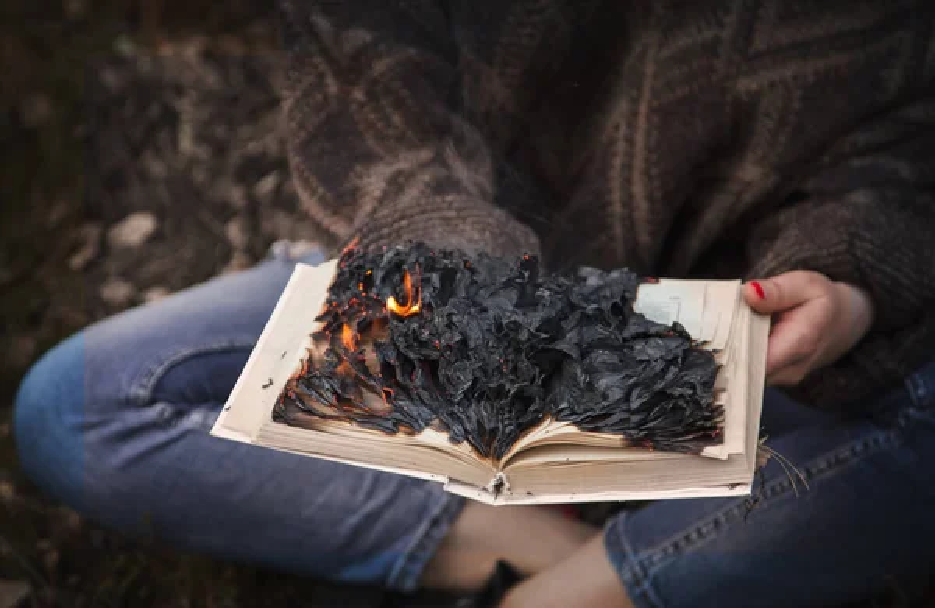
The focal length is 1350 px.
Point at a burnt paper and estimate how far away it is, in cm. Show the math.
Position in the image: (497, 354)
Opposite edges: (314, 335), (712, 376)
Size in pixels = √((712 − 314)² + (376 − 335)²) = 400 px
Actual size ≈ 20.1 cm
Distance = focal length × actual size ÷ size in pixels = 1350 × 20.1 ÷ 400 = 67.8 cm
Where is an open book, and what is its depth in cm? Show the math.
Position in the image: (544, 443)
Opposite edges: (226, 410), (759, 415)
Size in pixels = √((759 − 226)² + (415 − 410)²) = 533 px
Actual size ≈ 26.4 cm
Distance = focal length × actual size ÷ size in pixels = 1350 × 26.4 ÷ 533 = 66.9 cm
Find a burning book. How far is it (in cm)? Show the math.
Position in the image: (508, 376)
Opposite edges: (251, 357), (761, 395)
Size in pixels = √((761 − 251)² + (395 − 357)²) = 511 px
Actual size ≈ 25.5 cm
Distance = focal length × actual size ÷ size in pixels = 1350 × 25.5 ÷ 511 = 67.4 cm
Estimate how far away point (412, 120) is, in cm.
82.0
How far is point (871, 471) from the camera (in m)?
0.982
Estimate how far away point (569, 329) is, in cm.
68.7
